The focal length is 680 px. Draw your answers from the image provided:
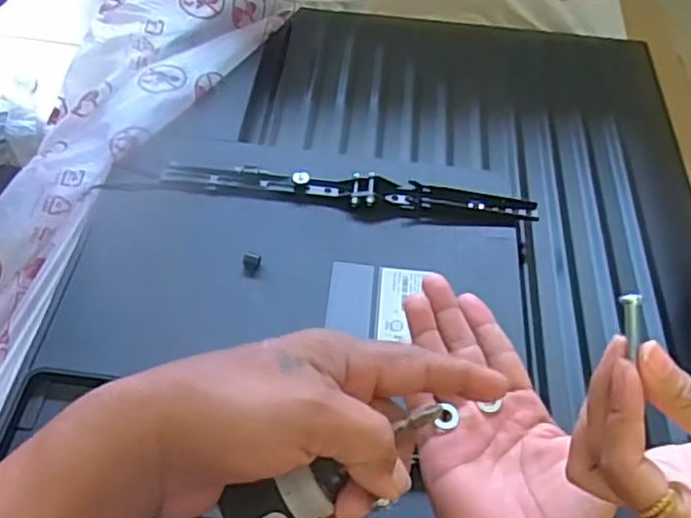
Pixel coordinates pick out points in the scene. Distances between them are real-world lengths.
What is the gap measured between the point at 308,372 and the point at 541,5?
1.018m

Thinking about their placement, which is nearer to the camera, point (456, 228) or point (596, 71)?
point (456, 228)

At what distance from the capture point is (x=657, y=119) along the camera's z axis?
38.48 inches

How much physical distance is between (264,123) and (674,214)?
1.713ft

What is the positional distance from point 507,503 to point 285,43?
2.527 feet

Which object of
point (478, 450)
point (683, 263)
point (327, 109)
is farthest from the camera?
point (327, 109)

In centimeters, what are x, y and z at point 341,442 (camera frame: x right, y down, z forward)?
(-0.1, 7.1, 26.3)

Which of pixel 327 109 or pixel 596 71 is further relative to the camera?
pixel 596 71

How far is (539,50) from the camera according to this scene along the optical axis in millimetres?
1020

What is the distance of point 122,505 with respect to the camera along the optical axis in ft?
0.843

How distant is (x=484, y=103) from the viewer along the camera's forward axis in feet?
3.065

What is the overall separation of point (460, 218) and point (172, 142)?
0.336 metres

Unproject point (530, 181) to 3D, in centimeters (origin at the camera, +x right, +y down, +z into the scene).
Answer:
(23.1, -9.7, 84.9)

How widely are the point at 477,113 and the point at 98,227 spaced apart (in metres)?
0.513

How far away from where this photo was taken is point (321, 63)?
95.3 cm

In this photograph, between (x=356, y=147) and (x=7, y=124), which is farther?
(x=7, y=124)

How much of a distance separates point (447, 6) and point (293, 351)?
3.056 feet

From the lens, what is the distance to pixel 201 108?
32.30 inches

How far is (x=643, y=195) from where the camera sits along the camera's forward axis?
84.9 centimetres

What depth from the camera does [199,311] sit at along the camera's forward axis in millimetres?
666

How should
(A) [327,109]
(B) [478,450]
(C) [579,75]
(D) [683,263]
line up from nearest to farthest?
(B) [478,450], (D) [683,263], (A) [327,109], (C) [579,75]

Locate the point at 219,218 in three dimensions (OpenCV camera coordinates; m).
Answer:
(-0.134, -0.043, 0.726)

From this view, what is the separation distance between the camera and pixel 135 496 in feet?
0.853
